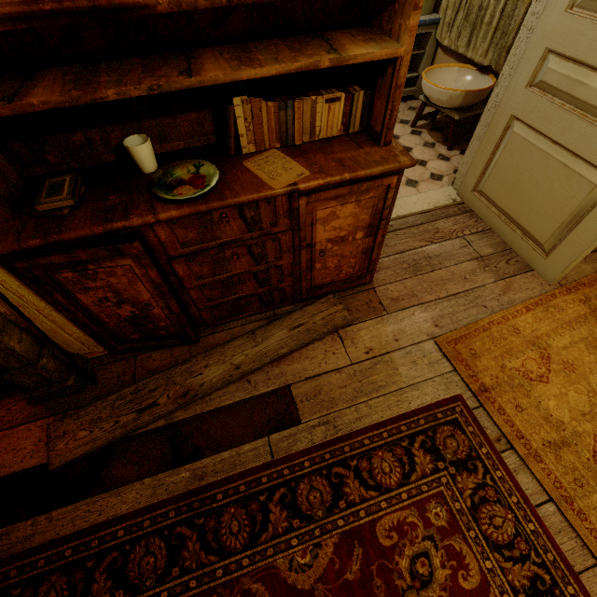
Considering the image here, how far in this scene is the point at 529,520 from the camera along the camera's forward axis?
1380 millimetres

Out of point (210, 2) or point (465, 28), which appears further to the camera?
point (465, 28)

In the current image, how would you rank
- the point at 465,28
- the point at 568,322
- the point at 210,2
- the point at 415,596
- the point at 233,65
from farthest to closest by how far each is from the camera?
the point at 465,28
the point at 568,322
the point at 415,596
the point at 233,65
the point at 210,2

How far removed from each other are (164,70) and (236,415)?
5.37 feet

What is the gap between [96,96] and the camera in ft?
3.31

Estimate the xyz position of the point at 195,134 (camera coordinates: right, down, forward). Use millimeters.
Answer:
(-524, -832, 1518)

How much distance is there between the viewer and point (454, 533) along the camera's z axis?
1361mm

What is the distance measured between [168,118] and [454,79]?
3.27 m

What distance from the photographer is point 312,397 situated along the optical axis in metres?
1.74

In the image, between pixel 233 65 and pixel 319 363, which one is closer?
pixel 233 65

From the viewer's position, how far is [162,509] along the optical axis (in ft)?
4.71

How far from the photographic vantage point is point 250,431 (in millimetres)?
1661

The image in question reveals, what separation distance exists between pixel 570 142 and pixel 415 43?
292 centimetres

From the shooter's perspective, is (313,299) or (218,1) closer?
(218,1)

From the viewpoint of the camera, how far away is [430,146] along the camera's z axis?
328 cm

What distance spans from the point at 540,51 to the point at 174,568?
3.38 metres

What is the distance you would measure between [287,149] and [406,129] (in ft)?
8.88

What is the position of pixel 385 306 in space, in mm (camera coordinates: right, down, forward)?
(611, 56, 2092)

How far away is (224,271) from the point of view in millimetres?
1646

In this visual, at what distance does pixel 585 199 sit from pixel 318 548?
240cm

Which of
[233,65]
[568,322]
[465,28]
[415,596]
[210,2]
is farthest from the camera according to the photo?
[465,28]

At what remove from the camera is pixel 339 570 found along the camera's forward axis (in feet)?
4.25

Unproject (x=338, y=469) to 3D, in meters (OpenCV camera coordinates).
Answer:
(0.20, 0.87, 1.52)
